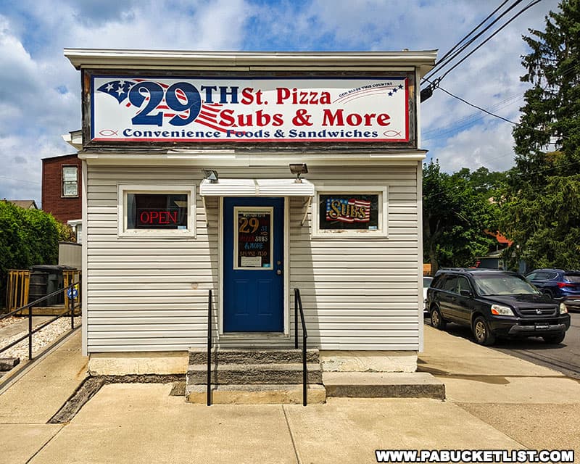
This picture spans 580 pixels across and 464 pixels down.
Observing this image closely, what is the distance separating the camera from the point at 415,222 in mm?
7457

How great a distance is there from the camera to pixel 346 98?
24.4ft

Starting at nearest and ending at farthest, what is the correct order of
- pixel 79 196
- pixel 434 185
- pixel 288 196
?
pixel 288 196, pixel 79 196, pixel 434 185

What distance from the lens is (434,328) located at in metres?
14.3

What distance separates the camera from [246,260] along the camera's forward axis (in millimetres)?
7488

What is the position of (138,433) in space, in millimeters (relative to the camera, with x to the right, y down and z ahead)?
(-1598, 2135, 5367)

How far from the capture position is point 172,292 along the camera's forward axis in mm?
7266

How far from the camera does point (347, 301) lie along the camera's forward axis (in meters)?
7.41

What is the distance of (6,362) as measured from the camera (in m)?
7.58

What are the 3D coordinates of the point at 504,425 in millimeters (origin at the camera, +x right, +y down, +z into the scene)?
(2419, 2190, 5730)

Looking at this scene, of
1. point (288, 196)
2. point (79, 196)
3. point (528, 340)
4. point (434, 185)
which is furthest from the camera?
point (434, 185)

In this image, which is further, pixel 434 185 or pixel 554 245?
pixel 434 185

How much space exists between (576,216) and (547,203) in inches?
58.6

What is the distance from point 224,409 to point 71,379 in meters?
2.33

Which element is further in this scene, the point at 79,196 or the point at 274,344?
the point at 79,196

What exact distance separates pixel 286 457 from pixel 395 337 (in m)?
3.09

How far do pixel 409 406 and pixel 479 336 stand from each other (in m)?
5.85

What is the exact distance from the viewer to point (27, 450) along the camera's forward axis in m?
4.89

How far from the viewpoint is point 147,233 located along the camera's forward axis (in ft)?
23.8

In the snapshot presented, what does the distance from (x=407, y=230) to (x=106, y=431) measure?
15.5 ft

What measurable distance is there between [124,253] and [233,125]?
2417 millimetres

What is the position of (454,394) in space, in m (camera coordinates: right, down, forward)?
(2.28, 2.26, 7.06)

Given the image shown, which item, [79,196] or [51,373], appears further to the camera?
[79,196]
